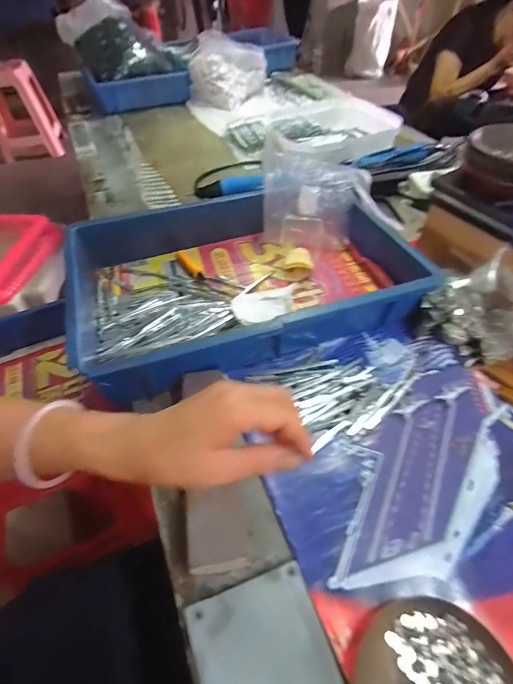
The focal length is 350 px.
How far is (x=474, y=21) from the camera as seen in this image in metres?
1.594

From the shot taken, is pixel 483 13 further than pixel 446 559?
Yes

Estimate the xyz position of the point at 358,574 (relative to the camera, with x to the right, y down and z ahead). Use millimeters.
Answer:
(84, 193, 289)

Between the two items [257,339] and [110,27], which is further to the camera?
[110,27]

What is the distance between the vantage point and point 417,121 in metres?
1.494

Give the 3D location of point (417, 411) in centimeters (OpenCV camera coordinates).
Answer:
(17.8, 7.7, 38.9)

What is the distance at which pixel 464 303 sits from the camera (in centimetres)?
43.8

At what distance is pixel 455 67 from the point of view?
1568 millimetres

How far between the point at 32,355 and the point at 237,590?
59.1 cm

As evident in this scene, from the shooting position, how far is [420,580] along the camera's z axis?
28.7 centimetres

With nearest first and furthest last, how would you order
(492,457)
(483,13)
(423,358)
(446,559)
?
(446,559)
(492,457)
(423,358)
(483,13)

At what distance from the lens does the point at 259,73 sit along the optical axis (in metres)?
1.119

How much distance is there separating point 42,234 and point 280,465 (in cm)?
108.8

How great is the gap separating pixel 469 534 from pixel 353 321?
0.244 metres

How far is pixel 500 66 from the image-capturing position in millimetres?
1443

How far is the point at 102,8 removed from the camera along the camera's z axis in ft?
3.485

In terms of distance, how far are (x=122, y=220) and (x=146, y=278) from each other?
3.50 inches

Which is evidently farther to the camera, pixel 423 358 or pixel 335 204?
pixel 335 204

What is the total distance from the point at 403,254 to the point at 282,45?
4.285 ft

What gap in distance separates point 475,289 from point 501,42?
1717 millimetres

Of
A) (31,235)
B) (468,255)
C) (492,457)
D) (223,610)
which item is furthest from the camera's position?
(31,235)

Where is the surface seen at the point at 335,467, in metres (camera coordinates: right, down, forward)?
(0.079, 0.125, 0.348)

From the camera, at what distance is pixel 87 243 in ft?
1.704
